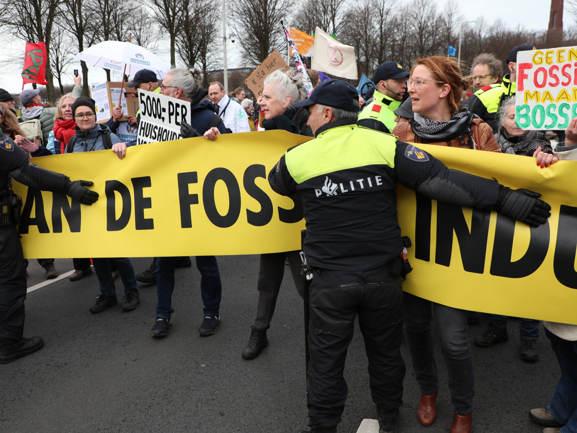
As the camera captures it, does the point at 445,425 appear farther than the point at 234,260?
No

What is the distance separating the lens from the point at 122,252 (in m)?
3.82

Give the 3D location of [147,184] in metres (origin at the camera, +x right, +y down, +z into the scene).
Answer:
(-1.12, -0.25, 3.76)

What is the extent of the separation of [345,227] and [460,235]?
2.29 ft

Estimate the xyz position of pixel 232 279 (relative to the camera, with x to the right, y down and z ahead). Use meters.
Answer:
(-0.65, 0.74, 5.52)

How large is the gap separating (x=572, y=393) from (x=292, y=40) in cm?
676

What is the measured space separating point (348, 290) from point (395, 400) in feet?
2.44

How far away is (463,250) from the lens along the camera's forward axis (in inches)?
103

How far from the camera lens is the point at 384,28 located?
4198 cm

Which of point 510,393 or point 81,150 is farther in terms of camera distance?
point 81,150

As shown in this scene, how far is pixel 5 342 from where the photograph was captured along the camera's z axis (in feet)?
12.5

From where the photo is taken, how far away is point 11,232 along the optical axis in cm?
381

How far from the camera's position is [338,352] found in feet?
8.08

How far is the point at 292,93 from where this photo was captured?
3379 mm

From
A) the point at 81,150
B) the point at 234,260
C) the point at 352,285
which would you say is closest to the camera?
the point at 352,285

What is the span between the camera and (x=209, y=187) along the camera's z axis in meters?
3.60

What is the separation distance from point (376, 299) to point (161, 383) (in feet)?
6.03

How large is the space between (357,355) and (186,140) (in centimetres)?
212

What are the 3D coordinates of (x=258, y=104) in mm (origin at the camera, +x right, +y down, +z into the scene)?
(-220, -831, 3473)

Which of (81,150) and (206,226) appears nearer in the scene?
(206,226)

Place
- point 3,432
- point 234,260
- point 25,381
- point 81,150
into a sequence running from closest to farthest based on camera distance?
point 3,432
point 25,381
point 81,150
point 234,260

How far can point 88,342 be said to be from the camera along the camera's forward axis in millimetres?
4103

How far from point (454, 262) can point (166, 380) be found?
7.17 feet
